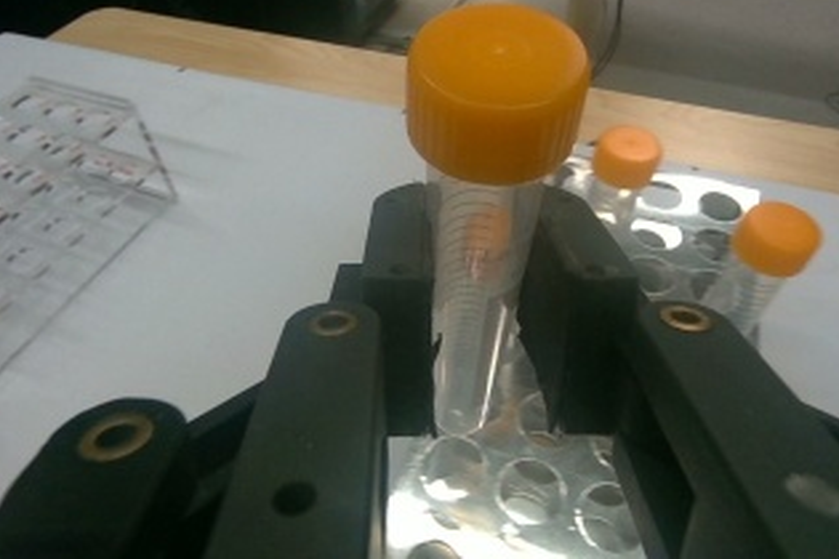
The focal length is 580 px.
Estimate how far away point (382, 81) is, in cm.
49.0
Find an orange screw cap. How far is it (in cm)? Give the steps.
Pixel: (627, 147)
Edges: (597, 142), (655, 170)
Apparent span = sqrt((655 - 597)^2 + (170 - 142)^2) = 64 px
Actual span: about 2.0 cm
Depth = focal length * actual span / apparent span = 580 * 2.0 / 64 = 18.1 cm
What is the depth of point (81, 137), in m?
0.300
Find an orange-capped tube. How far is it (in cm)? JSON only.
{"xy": [499, 67], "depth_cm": 5.7}
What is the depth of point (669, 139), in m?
0.422
